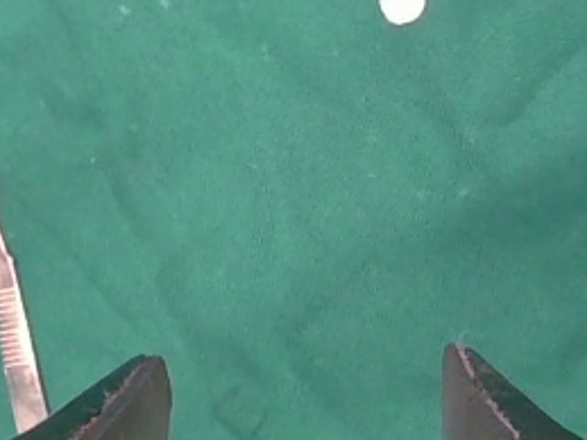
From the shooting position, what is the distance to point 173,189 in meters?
0.25

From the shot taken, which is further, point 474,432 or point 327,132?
point 327,132

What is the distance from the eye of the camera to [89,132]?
9.92 inches

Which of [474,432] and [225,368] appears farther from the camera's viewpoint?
[225,368]

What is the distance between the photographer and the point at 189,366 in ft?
0.82

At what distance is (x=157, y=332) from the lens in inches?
9.89

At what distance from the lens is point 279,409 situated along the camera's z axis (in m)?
0.24

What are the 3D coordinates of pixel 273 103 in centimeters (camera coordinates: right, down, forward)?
(-0.5, -3.1, 23.9)

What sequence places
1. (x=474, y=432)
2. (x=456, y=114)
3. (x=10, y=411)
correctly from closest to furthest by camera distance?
(x=474, y=432) → (x=456, y=114) → (x=10, y=411)

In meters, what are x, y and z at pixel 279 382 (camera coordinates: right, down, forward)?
(-0.004, 0.044, 0.244)

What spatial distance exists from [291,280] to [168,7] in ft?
0.26

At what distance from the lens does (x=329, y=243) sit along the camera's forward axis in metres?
0.24

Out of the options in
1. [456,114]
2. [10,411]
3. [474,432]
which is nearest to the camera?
[474,432]

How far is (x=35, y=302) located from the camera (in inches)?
10.22

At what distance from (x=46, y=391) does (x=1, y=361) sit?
16 mm

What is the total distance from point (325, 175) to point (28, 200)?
86mm

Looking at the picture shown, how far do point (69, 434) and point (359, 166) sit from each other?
0.464ft

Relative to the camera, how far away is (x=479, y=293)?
0.23m

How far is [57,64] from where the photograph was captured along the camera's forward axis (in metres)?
0.25

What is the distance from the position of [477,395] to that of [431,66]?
12.9cm

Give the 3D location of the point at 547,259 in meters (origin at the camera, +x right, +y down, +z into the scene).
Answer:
(0.064, 0.010, 0.224)

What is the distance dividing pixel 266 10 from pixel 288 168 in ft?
0.14
